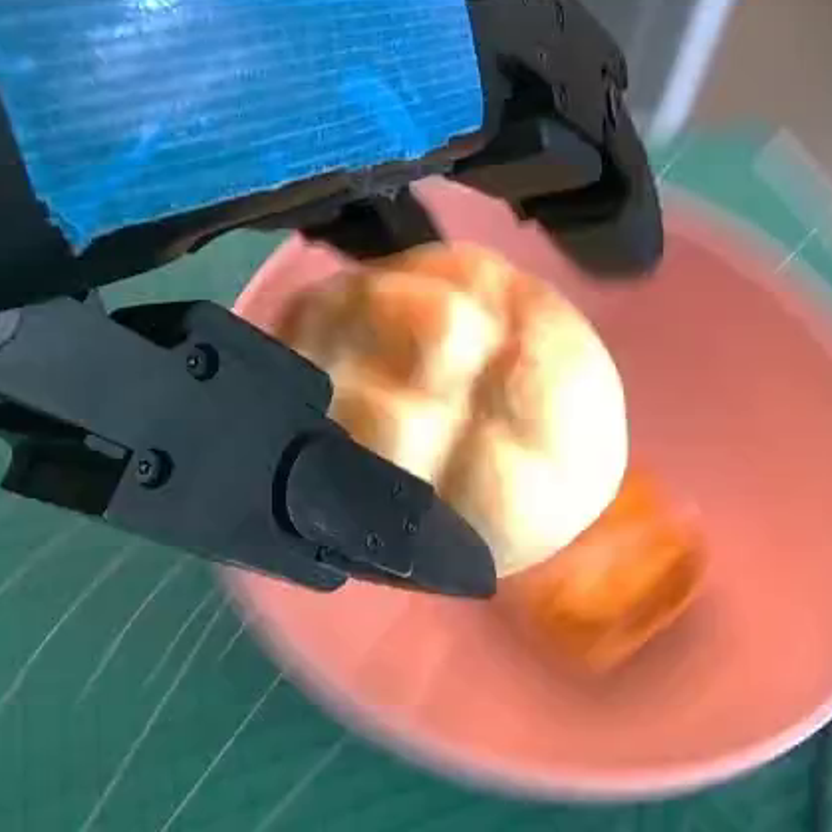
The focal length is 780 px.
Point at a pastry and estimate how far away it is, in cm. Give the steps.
Position in the image: (614, 582)
Opposite edges: (536, 647), (688, 516)
Apparent size = √((688 − 536)² + (647 − 516)²) = 201 px
Actual size ≈ 6.0 cm
Distance = focal length × actual size ÷ apparent size = 780 × 6.0 ÷ 201 = 23.3 cm
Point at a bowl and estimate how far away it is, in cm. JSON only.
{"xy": [803, 455], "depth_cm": 25.1}
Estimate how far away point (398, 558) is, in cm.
10.4
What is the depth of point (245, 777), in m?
0.23
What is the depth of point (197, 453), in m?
0.08
